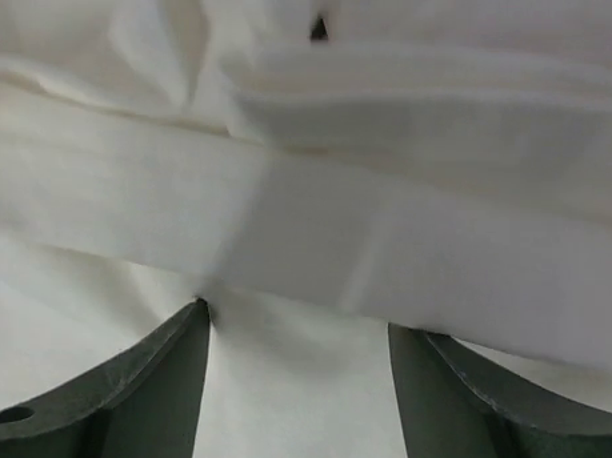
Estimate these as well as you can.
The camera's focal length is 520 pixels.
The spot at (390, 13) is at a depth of 4.7 in.
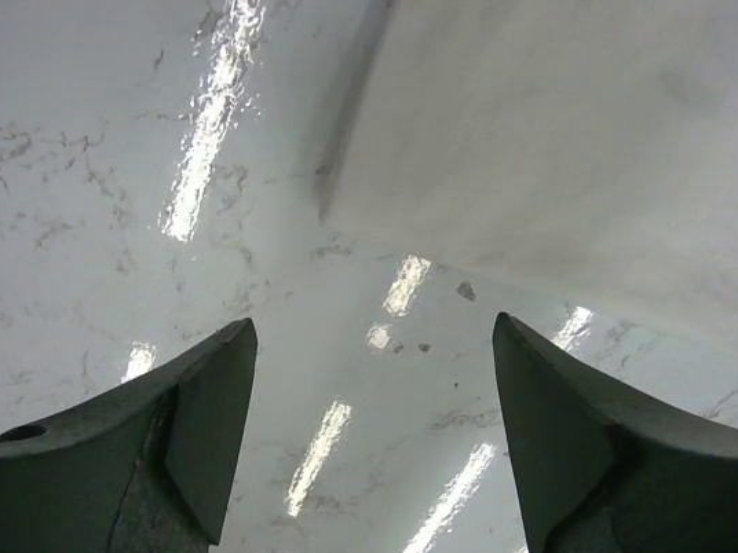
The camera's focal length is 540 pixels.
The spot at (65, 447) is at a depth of 2.6 in.
